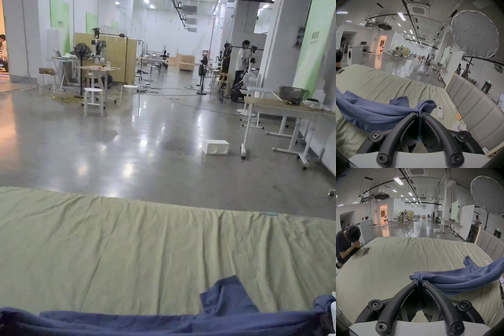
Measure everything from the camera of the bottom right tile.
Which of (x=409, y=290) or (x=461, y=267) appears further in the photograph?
(x=461, y=267)

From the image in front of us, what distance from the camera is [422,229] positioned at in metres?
3.568

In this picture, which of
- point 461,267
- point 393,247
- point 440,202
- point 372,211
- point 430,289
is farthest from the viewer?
point 440,202

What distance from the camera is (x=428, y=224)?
4.946 meters

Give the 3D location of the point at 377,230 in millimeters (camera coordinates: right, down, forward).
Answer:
(-3068, -1579, 3654)

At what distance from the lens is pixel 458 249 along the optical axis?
709 mm

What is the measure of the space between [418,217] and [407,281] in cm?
686.0

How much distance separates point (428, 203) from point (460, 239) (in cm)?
566.3

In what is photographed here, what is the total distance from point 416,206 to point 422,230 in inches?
181.91

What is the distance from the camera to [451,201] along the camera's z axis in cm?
393.0

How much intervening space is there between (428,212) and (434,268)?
718.8cm

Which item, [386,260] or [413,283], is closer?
[413,283]

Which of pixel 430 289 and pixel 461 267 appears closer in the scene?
pixel 430 289

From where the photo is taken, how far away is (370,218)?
4721 mm

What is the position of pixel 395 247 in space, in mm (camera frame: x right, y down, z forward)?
(-270, -50, 660)

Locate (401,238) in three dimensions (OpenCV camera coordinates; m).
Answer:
(-0.286, -0.214, 0.914)

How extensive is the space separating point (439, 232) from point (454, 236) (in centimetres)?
79.8

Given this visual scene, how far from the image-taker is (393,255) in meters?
0.539

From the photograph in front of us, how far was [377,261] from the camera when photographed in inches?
17.78

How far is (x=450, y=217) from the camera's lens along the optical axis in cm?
466.5

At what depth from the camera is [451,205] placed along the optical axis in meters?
4.103

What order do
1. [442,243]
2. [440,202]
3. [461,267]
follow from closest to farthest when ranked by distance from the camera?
[461,267]
[442,243]
[440,202]

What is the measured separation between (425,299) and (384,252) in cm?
62.9
